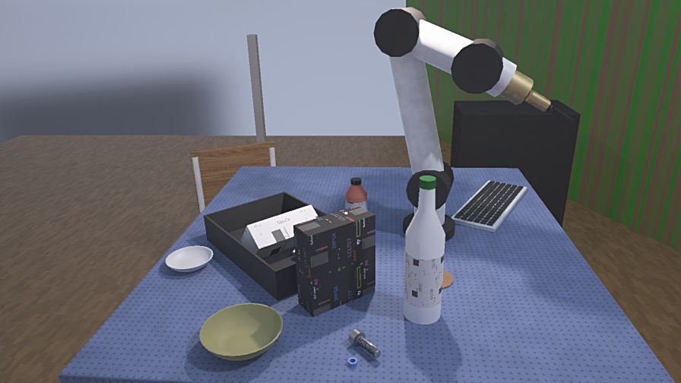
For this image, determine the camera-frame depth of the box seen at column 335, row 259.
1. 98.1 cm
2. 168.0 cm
1. 98.1 cm

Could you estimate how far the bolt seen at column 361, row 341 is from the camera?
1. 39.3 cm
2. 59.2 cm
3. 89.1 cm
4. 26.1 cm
3. 89.1 cm

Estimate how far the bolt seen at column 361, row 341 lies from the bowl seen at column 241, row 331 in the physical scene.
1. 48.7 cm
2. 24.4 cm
2. 24.4 cm

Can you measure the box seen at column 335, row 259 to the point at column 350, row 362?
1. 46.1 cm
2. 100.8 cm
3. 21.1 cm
3. 21.1 cm

